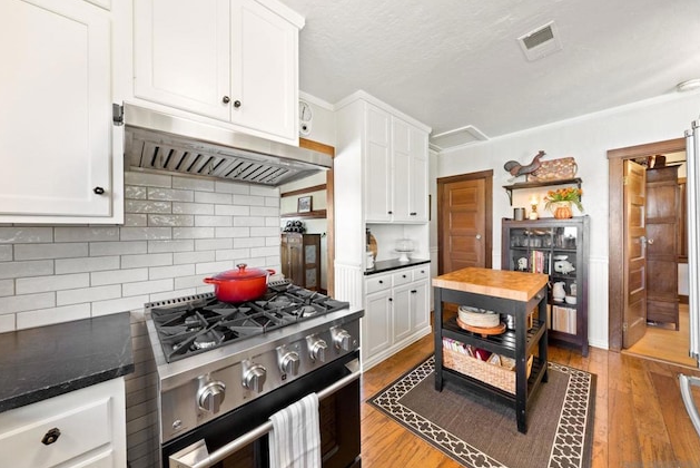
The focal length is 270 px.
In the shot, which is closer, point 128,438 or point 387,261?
point 128,438

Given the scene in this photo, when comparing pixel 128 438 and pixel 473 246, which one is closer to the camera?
pixel 128 438

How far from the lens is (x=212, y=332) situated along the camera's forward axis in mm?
955

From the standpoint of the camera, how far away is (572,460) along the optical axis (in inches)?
57.7

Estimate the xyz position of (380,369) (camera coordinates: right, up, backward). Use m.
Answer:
(0.28, -1.24, -2.43)

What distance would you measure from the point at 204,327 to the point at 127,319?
0.43 m

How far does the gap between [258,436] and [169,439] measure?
0.24 meters

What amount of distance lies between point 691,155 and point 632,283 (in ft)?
9.03

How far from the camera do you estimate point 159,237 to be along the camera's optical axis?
4.45 feet

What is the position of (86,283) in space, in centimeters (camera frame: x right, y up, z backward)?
(-114, -22, -116)

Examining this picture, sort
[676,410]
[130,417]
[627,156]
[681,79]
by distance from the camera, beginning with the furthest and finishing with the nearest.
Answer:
[627,156] > [681,79] > [676,410] > [130,417]

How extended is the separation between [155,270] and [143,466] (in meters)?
0.95

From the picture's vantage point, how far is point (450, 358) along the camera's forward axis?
6.71 feet

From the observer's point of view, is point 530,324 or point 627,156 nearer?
point 530,324

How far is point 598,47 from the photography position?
5.98 ft

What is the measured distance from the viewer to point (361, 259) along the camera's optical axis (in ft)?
7.89

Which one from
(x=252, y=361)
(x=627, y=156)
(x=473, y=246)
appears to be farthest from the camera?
(x=473, y=246)

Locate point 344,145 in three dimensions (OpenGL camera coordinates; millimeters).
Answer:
(-53, 853, -2575)

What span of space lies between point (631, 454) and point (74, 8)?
3.28m

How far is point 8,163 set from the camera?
32.4 inches

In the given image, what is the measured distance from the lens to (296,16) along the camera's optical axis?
1.51 metres

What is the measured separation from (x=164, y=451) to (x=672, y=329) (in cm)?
520

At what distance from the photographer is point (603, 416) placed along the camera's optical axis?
1.80 metres
